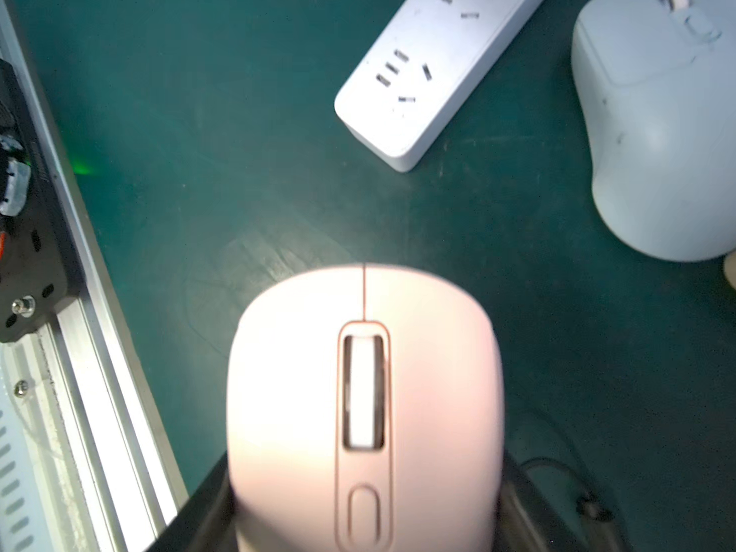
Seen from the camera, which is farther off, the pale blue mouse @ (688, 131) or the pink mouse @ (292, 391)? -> The pale blue mouse.
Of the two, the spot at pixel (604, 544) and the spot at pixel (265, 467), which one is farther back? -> The spot at pixel (604, 544).
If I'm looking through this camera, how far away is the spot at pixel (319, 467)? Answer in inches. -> About 2.6 in.
